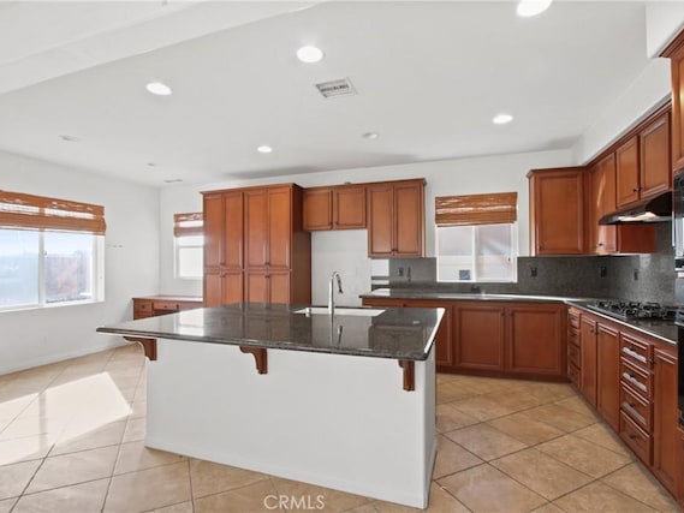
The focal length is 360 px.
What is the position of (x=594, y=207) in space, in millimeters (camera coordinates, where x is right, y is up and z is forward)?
(2580, 505, 3617)

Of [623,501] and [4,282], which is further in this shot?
[4,282]

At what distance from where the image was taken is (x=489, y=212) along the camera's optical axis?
4.44 metres

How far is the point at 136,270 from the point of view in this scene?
5.89m

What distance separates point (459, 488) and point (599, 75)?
2926 mm

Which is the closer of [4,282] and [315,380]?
[315,380]

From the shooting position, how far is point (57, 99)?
2891mm

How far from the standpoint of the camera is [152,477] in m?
2.20

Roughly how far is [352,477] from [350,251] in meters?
3.23

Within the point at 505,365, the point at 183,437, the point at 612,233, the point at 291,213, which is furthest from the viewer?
the point at 291,213

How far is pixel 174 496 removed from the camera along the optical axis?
6.61ft

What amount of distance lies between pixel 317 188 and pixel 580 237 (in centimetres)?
315

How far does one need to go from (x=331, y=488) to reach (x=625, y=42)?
319 cm

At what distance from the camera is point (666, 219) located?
2.67m

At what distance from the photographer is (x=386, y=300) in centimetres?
422

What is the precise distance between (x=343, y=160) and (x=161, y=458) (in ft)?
11.9

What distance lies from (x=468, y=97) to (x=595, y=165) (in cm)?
174

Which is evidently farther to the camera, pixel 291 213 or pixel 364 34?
pixel 291 213

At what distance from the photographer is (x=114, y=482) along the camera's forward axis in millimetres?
2162

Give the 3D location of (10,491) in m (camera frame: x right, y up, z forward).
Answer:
(-1.92, -1.36, 2.09)

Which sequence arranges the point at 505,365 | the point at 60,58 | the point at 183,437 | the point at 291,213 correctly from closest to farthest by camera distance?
1. the point at 60,58
2. the point at 183,437
3. the point at 505,365
4. the point at 291,213

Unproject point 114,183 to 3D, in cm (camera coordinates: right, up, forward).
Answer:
(-352, 114, 559)

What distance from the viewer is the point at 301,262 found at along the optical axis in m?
4.93
